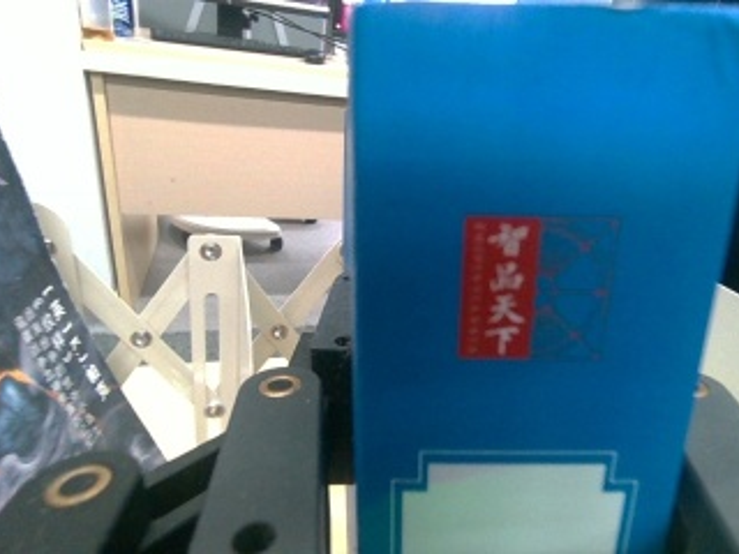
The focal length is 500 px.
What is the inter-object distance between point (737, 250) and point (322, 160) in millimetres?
1151

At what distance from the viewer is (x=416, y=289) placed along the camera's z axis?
0.181 ft

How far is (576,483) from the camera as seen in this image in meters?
0.061

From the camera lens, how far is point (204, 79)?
125.0cm

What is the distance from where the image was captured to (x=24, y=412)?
0.587 feet

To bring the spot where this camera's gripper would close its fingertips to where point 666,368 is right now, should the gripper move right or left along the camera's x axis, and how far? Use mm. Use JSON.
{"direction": "right", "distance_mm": 17}

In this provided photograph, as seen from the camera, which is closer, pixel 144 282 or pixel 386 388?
pixel 386 388

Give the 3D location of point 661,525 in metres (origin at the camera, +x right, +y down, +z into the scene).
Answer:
(0.038, 0.032, 0.061)

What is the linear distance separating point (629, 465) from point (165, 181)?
4.793 ft

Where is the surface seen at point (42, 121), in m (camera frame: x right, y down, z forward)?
(-0.762, -0.365, 1.218)

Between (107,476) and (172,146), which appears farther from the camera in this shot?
(172,146)

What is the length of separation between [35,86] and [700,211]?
1.445 metres

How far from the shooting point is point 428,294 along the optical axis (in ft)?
0.181

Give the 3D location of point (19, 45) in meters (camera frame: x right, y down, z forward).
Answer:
(-0.762, -0.508, 1.141)

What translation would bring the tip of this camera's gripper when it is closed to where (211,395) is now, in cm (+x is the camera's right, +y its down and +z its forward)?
(-10.5, 5.9, 17.3)

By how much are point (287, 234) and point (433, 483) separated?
85.62 inches

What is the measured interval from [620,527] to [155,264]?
6.382 ft

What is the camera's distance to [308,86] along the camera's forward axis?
1.313 m

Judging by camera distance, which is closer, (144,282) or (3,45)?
(3,45)

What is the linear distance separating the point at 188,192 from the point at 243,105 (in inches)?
11.25

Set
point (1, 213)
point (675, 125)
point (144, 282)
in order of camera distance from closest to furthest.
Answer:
point (675, 125) < point (1, 213) < point (144, 282)

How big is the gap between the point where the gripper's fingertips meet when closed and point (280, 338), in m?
0.183

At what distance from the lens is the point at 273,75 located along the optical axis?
50.43 inches

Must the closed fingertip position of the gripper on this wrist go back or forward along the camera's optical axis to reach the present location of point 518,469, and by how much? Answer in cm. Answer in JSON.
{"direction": "back", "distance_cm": 5.2}

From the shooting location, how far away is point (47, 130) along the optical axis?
4.030 feet

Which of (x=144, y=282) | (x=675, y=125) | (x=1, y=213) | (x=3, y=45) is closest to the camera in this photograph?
(x=675, y=125)

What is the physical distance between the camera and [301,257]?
2.027 metres
